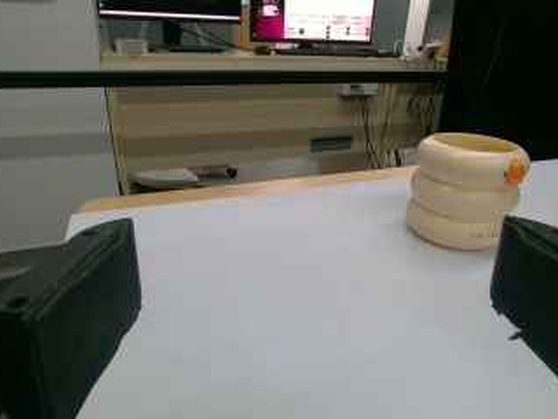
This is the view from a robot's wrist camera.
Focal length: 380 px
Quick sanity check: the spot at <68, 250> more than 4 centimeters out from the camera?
Yes
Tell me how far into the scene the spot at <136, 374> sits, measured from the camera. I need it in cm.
Maybe 22.5 centimeters.
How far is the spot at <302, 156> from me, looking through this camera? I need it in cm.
170.0 centimeters or so.
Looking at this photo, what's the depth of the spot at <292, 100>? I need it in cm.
155.5 centimeters.
